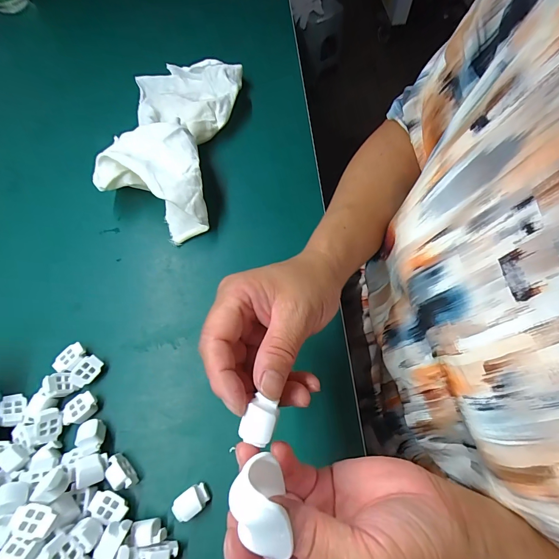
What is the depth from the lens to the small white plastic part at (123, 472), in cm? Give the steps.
Edge pixels: (109, 457), (129, 488)
True size across the line of sight ≈ 2.8 cm
Size in the image = √((129 - 109)² + (488 - 457)²) = 37 px
Focal length ≈ 320 px
Depth = focal length · true size / size in the image = 320 · 2.8 / 37 = 24.2 cm
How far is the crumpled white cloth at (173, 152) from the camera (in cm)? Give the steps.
Edge pixels: (217, 59), (174, 243)
True size across the line of sight ≈ 22.3 cm
Size in the image = √((217 - 174)² + (243 - 59)²) = 189 px
Depth = focal length · true size / size in the image = 320 · 22.3 / 189 = 37.8 cm
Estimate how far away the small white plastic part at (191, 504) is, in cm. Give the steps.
Edge pixels: (174, 516), (208, 489)
True size across the line of sight ≈ 3.3 cm
Size in the image = √((208 - 174)² + (516 - 489)²) = 43 px
Depth = focal length · true size / size in the image = 320 · 3.3 / 43 = 24.6 cm
